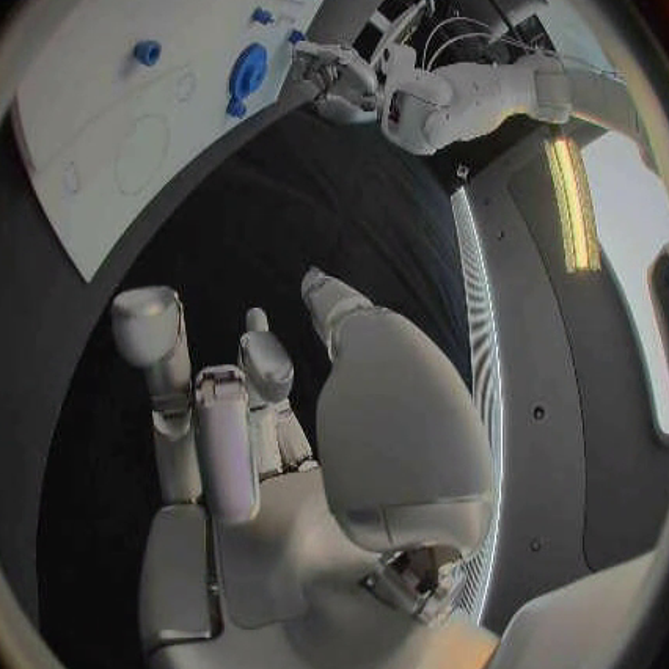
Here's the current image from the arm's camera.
- the point at (165,204) range from camera: 20.0 cm
- the point at (181,187) depth (from camera): 21.4 cm
- the point at (154,219) camera range: 19.1 cm
- the point at (350,248) depth value: 92.3 cm
- the point at (175,165) depth value: 16.9 cm
- line length the point at (489,379) to the point at (175,165): 167.1 cm
- the point at (350,248) to the point at (154,219) straight line: 81.0 cm
